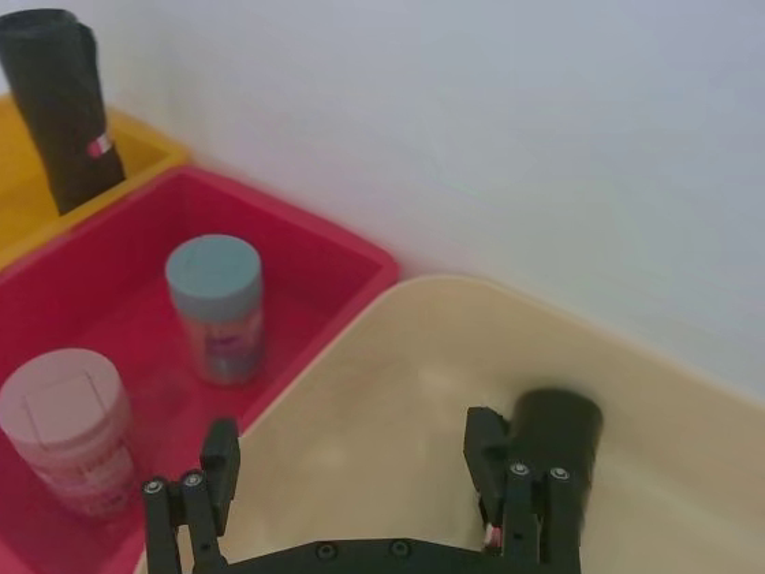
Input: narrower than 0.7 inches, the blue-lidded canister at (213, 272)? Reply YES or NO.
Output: NO
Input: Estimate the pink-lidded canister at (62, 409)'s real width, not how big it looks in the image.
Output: Roughly 1.8 inches
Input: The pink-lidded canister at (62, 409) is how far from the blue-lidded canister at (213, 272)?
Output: Roughly 3.9 inches
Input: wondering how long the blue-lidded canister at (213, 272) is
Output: Roughly 3.4 inches
